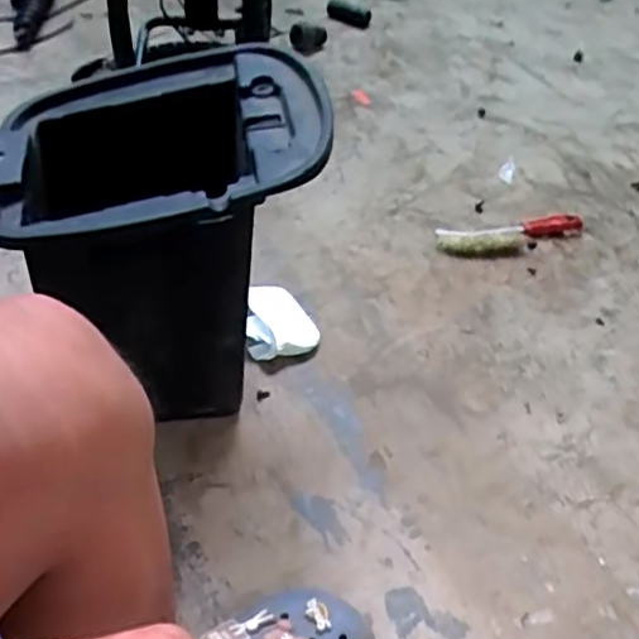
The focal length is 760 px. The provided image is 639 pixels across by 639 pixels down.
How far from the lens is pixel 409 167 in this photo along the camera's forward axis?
3.963 ft

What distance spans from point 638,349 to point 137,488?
0.773 metres

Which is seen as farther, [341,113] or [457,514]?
[341,113]

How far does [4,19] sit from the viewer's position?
1.253 m

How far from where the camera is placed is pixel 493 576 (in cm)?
75.0

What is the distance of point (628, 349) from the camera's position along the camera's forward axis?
96.8cm

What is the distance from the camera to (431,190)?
1.176m

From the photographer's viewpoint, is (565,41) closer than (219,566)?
No

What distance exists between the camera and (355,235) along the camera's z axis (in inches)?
42.58

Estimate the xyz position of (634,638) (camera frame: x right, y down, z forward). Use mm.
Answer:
(294, 298, 713)

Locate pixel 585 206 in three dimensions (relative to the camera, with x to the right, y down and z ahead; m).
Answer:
(0.422, -0.179, 1.194)

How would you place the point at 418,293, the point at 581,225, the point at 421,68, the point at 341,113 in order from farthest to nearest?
the point at 421,68 > the point at 341,113 > the point at 581,225 > the point at 418,293

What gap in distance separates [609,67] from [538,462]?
101.0cm

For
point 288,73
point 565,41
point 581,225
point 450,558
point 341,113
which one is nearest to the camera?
point 288,73

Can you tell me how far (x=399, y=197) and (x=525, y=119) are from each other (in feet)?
1.108

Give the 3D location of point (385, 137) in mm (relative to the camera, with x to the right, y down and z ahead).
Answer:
(113, -312, 1290)

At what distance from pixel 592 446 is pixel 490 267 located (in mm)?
299

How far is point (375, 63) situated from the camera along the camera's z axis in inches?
55.99

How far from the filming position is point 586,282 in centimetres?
104.9

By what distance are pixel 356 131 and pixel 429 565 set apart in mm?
757

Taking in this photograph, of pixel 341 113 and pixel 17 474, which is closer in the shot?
pixel 17 474

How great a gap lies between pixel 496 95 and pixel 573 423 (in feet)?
2.350

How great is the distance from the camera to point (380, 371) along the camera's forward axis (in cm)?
91.8
